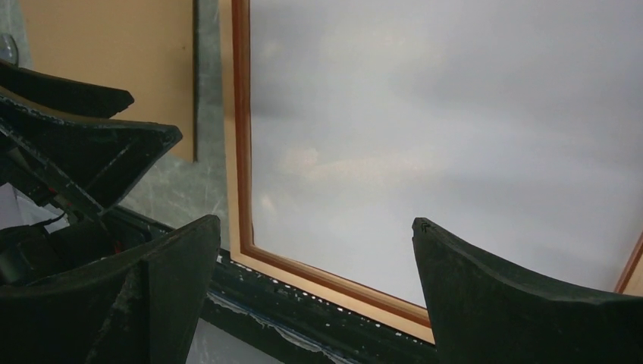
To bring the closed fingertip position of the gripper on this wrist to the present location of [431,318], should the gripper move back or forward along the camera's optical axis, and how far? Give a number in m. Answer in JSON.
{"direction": "back", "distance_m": 0.027}

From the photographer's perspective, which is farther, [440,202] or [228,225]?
[228,225]

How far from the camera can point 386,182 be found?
0.894ft

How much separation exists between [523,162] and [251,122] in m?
0.232

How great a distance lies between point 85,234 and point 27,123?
352 mm

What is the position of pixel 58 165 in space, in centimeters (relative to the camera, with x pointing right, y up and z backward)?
(-16.3, 0.9, -19.7)

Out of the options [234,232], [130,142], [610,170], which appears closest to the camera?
[610,170]

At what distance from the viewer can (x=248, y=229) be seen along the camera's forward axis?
1.167 feet

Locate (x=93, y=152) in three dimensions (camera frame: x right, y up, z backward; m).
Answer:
(-0.151, 0.018, -0.211)

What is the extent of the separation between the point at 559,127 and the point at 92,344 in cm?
25.0

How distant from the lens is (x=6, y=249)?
1.263 feet

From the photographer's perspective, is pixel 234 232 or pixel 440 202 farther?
pixel 234 232

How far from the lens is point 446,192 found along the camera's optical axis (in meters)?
0.252

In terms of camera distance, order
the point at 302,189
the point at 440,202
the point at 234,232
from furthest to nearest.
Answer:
the point at 234,232
the point at 302,189
the point at 440,202

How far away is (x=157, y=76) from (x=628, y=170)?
16.33 inches

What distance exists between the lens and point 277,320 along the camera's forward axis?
1.282 feet

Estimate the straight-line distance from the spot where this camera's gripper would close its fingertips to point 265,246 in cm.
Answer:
22.5

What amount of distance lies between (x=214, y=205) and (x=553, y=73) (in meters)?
0.340

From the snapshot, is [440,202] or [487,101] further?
[440,202]

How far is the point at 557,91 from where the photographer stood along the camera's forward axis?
201 mm

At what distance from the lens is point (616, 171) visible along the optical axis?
20.0 cm

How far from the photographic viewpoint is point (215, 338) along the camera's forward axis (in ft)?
1.508

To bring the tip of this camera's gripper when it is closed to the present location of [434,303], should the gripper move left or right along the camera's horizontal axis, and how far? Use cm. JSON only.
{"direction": "right", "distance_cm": 4.4}

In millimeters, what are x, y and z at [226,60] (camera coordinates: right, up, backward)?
(-89, 106, -289)

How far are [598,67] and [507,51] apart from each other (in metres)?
0.050

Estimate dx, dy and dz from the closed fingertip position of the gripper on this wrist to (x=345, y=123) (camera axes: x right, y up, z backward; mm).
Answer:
(21, 66, -124)

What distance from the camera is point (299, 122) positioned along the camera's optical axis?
293 mm
